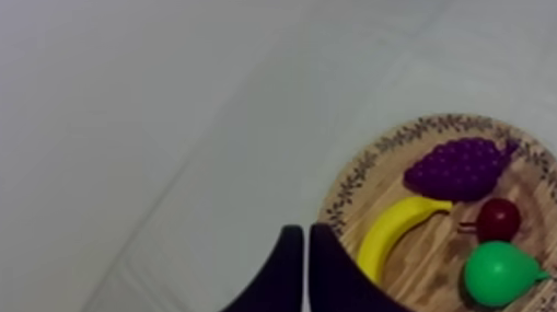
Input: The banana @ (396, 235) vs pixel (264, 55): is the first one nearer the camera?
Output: Yes
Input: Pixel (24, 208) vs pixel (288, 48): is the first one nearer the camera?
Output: Yes
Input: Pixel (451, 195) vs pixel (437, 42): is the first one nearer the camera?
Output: Yes
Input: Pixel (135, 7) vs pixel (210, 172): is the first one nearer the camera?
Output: Yes
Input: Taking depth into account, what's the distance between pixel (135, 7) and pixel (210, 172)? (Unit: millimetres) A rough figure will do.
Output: 267 millimeters
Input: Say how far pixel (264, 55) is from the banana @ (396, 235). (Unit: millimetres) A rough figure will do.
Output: 377 millimeters
